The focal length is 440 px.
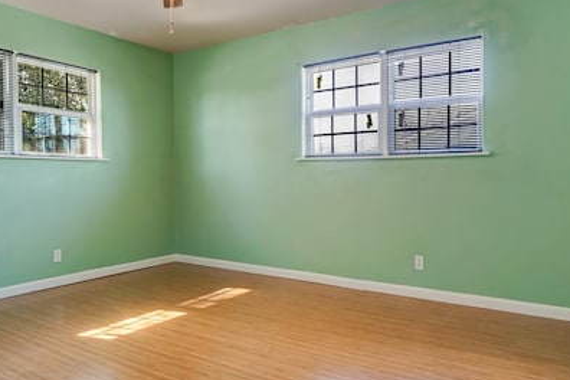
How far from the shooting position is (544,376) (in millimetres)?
2474

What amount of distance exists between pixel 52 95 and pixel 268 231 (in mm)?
2671

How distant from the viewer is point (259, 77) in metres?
5.01

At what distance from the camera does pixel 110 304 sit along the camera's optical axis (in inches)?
149

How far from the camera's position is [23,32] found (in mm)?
4061

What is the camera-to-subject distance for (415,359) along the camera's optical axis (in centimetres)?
270

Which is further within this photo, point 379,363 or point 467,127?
point 467,127

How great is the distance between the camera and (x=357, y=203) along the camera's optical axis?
436 centimetres

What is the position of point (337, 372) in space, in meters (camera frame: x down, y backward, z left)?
(1.03, -2.51, -0.29)

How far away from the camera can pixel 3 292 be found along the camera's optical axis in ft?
13.0

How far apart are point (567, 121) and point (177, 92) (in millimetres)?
4252

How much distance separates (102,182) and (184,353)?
2757 millimetres

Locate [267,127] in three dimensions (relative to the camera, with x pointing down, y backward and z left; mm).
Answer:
(-709, -4967, 210)

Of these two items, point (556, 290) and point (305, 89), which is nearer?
point (556, 290)

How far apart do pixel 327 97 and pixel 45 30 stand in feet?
9.50

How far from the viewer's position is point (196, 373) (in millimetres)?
2460

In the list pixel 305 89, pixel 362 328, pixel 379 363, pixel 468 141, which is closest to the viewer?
pixel 379 363

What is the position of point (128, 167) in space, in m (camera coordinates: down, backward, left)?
(-0.26, -5.12, 1.85)

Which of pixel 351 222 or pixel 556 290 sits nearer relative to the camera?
pixel 556 290

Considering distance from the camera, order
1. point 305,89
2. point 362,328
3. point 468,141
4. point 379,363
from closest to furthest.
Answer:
point 379,363, point 362,328, point 468,141, point 305,89

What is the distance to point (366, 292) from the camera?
13.9 feet

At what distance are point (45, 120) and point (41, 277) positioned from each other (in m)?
1.57

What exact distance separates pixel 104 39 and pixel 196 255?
2767 millimetres
